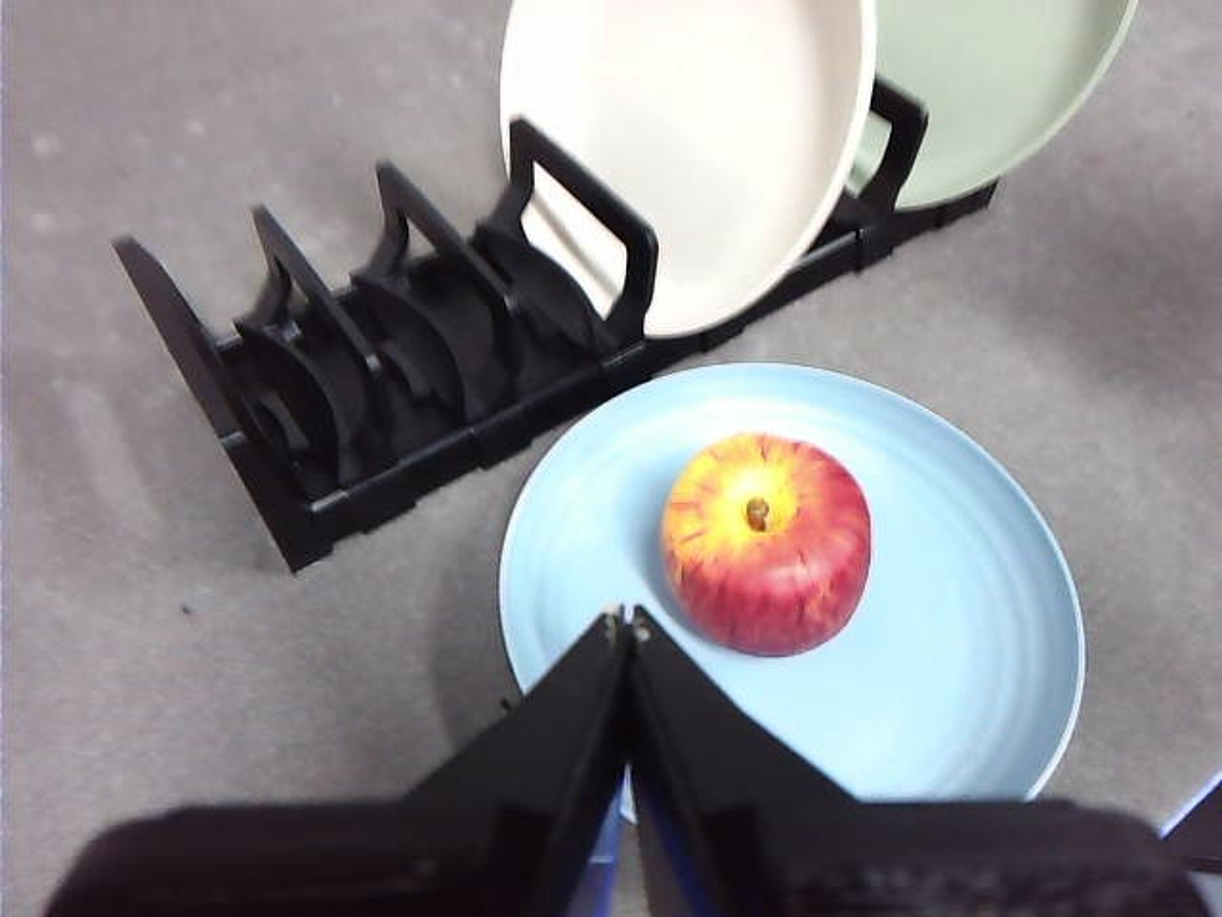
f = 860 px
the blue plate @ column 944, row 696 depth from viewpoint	29.8 cm
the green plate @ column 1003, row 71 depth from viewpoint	40.4 cm
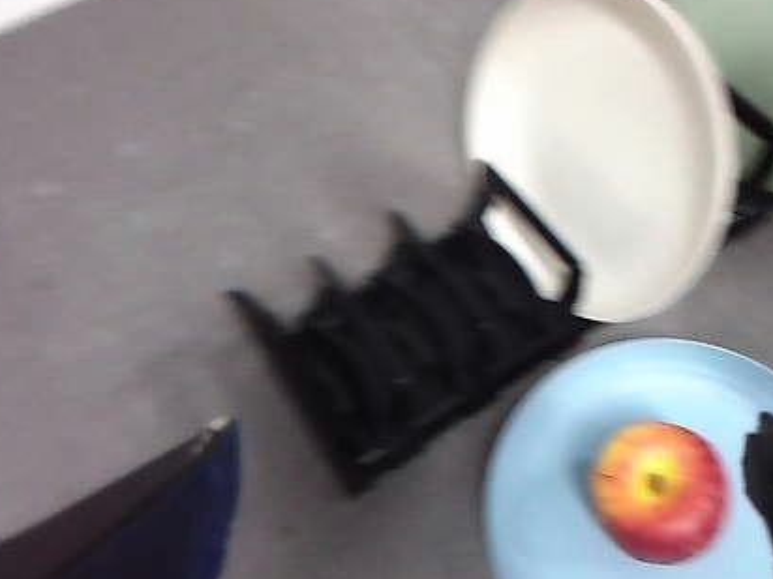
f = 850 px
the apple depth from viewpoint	43.6 cm
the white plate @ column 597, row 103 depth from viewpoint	50.3 cm
